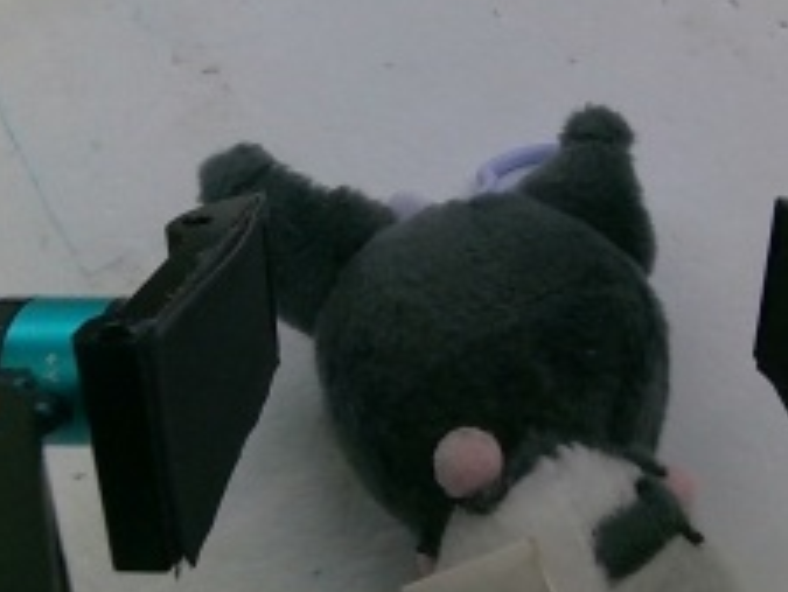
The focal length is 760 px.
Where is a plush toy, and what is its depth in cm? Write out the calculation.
Location: (474, 306)
Opposite edges: (334, 422), (668, 344)
Apparent span = √((668 − 334)² + (422 − 344)²) = 343 px
True span ≈ 5.8 cm
Distance from the camera = focal length × true span / apparent span = 760 × 5.8 / 343 = 12.9 cm
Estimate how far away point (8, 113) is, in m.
0.236
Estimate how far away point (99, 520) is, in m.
0.160
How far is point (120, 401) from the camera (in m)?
0.068
